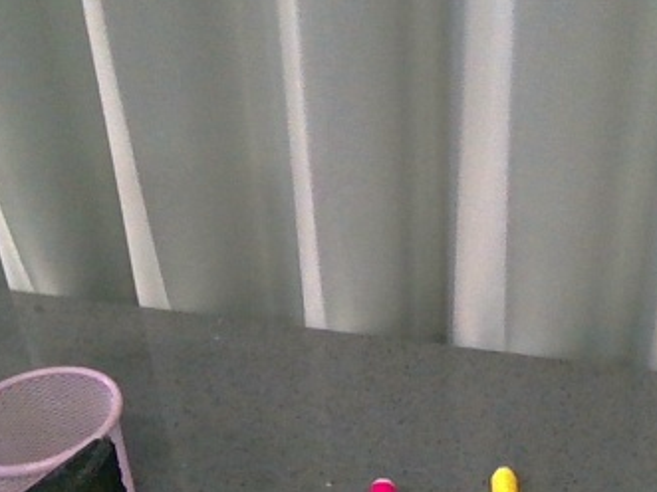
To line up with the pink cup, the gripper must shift left.
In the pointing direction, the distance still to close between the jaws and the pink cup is 30.0cm.
